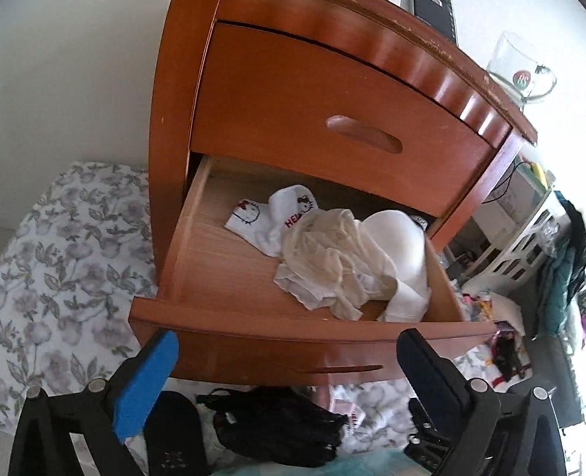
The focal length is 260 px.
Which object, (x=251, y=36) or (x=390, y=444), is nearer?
(x=251, y=36)

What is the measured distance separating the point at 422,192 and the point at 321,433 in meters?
0.33

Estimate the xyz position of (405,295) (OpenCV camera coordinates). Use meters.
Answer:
(0.140, 0.069, 0.296)

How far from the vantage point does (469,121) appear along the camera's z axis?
9.57 inches

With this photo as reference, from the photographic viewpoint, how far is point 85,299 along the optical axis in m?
0.34

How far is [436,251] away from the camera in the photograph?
1.341 feet

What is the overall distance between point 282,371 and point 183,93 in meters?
0.28

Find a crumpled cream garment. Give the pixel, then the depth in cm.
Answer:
(329, 261), 30.0 cm

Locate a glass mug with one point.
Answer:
(518, 75)

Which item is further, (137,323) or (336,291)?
(336,291)

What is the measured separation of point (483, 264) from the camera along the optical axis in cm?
68.9

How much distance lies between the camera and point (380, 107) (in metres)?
0.24

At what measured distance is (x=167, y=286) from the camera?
18.1cm

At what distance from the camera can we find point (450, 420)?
5.5 centimetres

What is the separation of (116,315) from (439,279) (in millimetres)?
512

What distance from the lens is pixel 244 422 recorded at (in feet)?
0.72

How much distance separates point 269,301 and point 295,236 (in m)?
0.09

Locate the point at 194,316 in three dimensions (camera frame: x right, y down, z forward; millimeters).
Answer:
(-59, 47, 144)

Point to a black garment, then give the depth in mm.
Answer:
(278, 426), 220 mm

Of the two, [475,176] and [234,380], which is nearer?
[234,380]

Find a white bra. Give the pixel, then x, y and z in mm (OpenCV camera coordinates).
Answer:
(401, 244), at (138, 6, 311)
